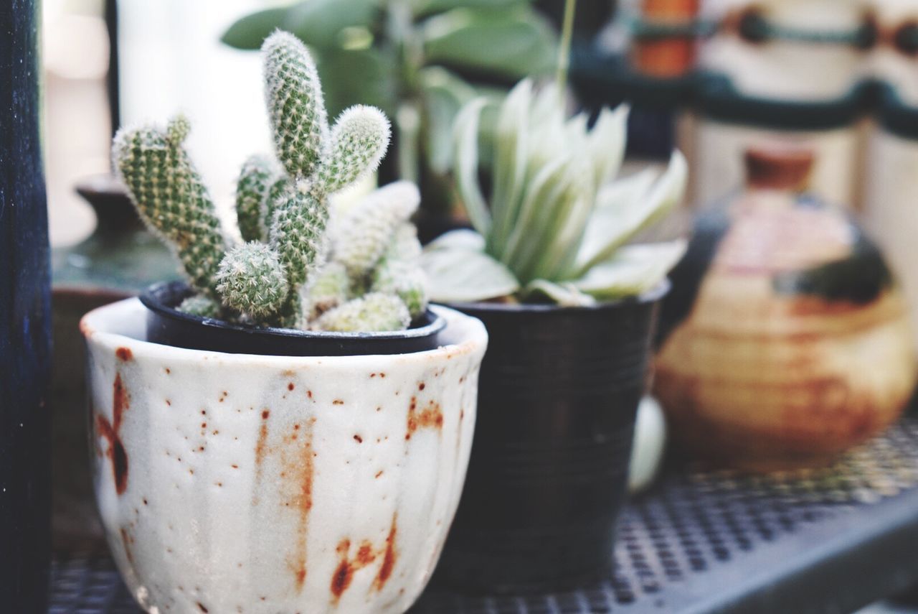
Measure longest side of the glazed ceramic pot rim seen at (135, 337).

I make the glazed ceramic pot rim seen at (135, 337) about 107 mm.

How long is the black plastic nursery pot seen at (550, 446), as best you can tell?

89 mm or so.

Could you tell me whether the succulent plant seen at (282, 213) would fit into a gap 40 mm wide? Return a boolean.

False

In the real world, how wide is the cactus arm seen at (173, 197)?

The cactus arm seen at (173, 197): about 18 mm.

